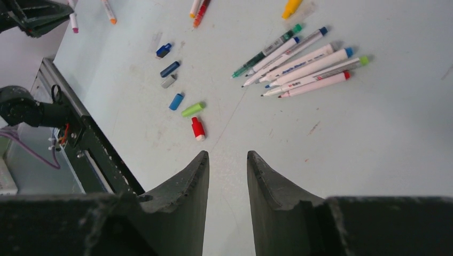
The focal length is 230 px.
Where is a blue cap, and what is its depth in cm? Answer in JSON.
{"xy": [178, 97], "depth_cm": 40.2}
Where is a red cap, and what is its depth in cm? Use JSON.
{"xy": [197, 126], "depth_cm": 36.9}
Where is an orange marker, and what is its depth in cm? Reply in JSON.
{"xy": [110, 13], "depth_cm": 55.9}
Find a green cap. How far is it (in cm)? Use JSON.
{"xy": [197, 106], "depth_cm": 37.5}
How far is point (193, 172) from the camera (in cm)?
10.6
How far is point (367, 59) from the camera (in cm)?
26.0
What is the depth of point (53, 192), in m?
0.619
